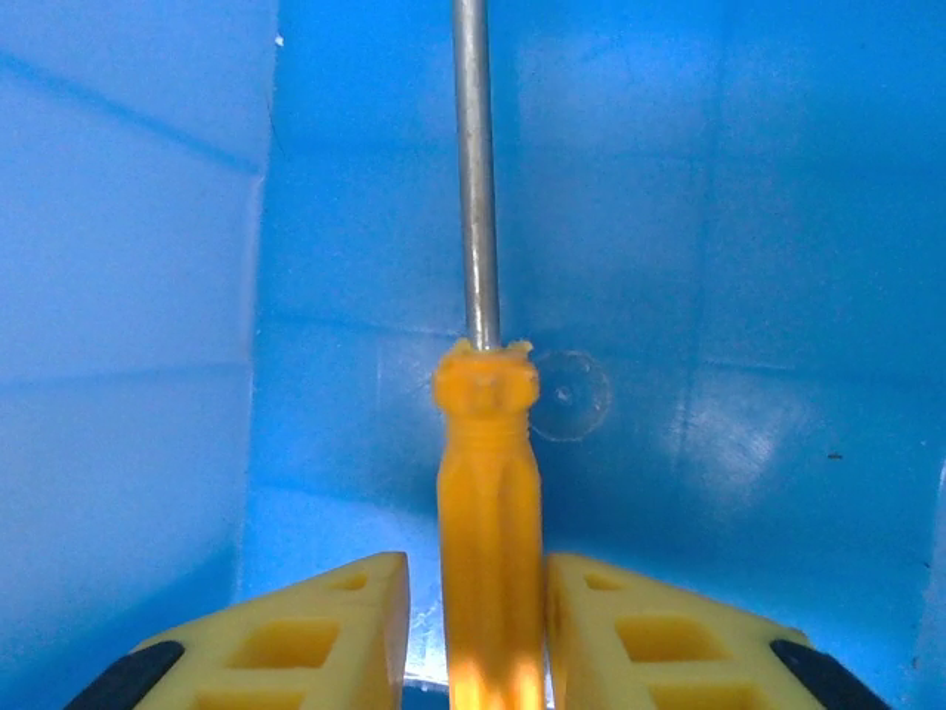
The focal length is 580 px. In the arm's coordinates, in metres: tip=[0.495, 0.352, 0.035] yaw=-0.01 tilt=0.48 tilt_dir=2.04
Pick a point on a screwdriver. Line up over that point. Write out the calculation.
Screwdriver: pixel (485, 474)
Going straight down, the gripper lands at: (477, 581)
Offset right in the image ≈ 0.003 m
Offset up in the image ≈ 0.019 m
Image right, in the arm's axes = (cos(yaw), sin(yaw)) = (cos(-0.01), sin(-0.01)) = (1.000, -0.010)
Image up, in the arm's axes = (-sin(yaw), cos(yaw)) = (0.010, 1.000)
Move = offset right × image right + offset up × image up = 0.003 × (1.000, -0.010) + 0.019 × (0.010, 1.000) = (0.003, 0.019) m
Goal = tip + move = (0.495, 0.352) + (0.003, 0.019) = (0.498, 0.371) m
Length of the move = √(0.003² + 0.019²) = 0.019 m
Already lined up (within 0.02 m)? 0.019 < 0.02, so yes
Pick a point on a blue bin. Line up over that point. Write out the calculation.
Blue bin: pixel (133, 296)
Going straight down, the gripper lands at: (477, 581)
Offset right in the image ≈ -0.049 m
Offset up in the image ≈ 0.046 m
Image right, in the arm's axes = (cos(yaw), sin(yaw)) = (cos(-0.01), sin(-0.01)) = (1.000, -0.010)
Image up, in the arm's axes = (-sin(yaw), cos(yaw)) = (0.010, 1.000)
Move = offset right × image right + offset up × image up = -0.049 × (1.000, -0.010) + 0.046 × (0.010, 1.000) = (-0.049, 0.046) m
Goal = tip + move = (0.495, 0.352) + (-0.049, 0.046) = (0.446, 0.398) m
Length of the move = √((-0.049)² + 0.046²) = 0.067 m
Already lined up (within 0.02 m)? 0.067 ≥ 0.02, so no
